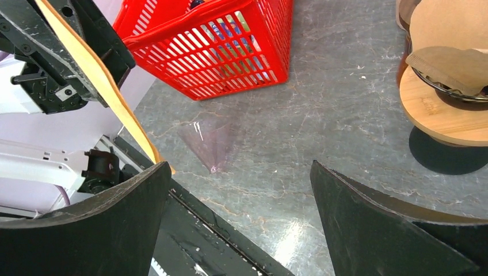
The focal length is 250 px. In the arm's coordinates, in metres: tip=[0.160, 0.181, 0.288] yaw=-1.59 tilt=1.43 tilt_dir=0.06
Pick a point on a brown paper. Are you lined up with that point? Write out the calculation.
Brown paper: at (454, 66)
Where the gripper would land if lowered straight down: (332, 234)
Error right in the picture ≈ 0.142 m
Error up in the picture ≈ 0.074 m
Picture right, in the arm's axes = (cos(yaw), sin(yaw)) = (cos(-1.59), sin(-1.59)) = (-0.019, -1.000)
Picture up, in the arm's axes = (-sin(yaw), cos(yaw)) = (1.000, -0.019)
Move = error right · picture right + error up · picture up = 0.142 · (-0.019, -1.000) + 0.074 · (1.000, -0.019) = (0.071, -0.143) m
New position = tip + move = (0.160, 0.181) + (0.071, -0.143) = (0.231, 0.038) m
Length of the move = √(0.071² + (-0.143)²) = 0.160 m
Lined up (within 0.02 m)? 0.160 ≥ 0.02, so no
